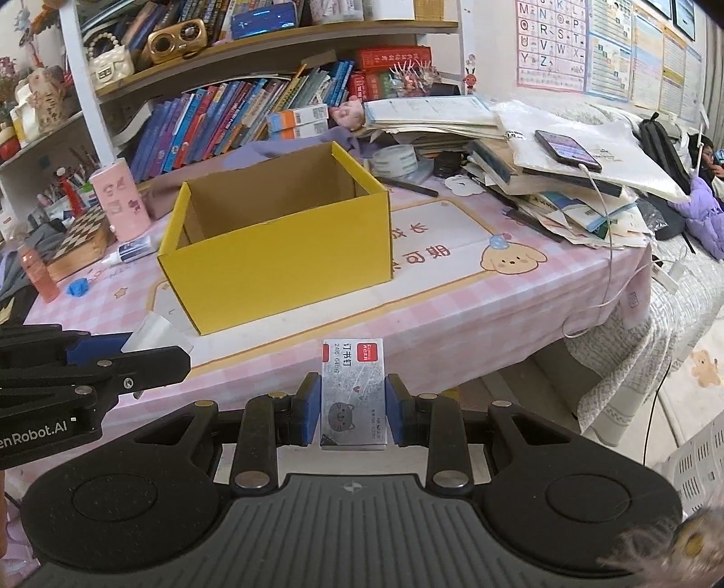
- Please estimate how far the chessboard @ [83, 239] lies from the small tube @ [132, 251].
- 179mm
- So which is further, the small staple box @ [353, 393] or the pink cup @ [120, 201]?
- The pink cup
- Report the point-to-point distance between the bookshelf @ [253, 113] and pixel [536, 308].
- 782mm
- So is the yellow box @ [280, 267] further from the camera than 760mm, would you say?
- No
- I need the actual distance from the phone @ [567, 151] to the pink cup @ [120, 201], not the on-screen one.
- 802mm
